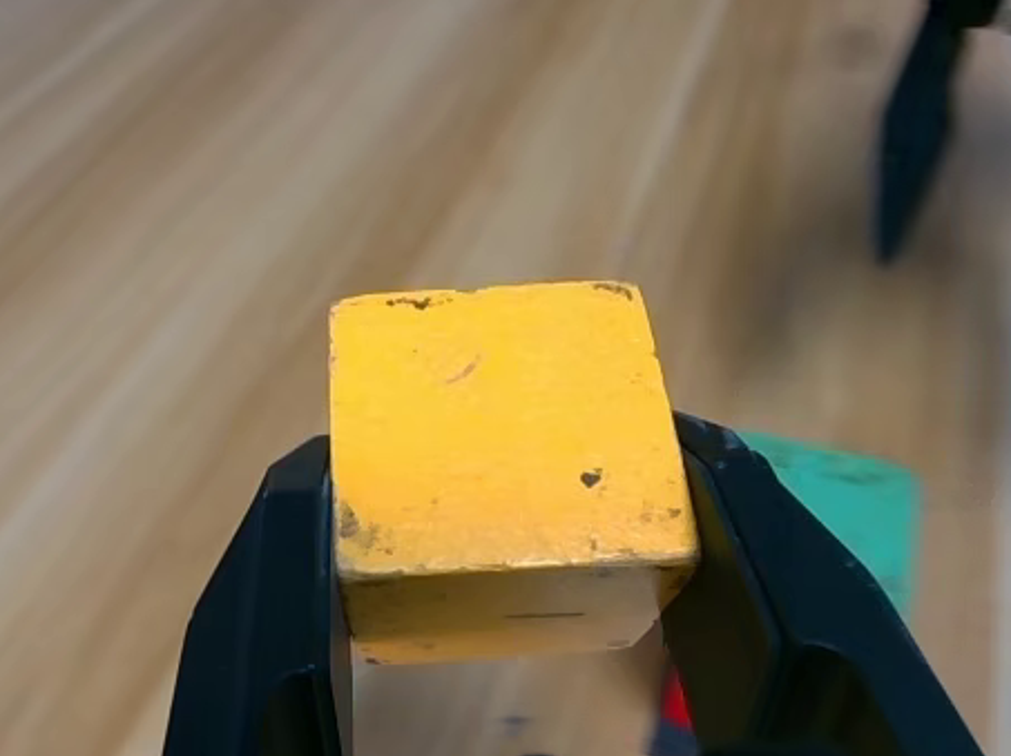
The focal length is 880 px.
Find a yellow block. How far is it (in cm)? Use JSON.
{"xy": [516, 509], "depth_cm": 10.2}
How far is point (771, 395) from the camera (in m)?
0.307
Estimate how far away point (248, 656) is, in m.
0.082
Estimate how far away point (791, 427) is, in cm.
29.7
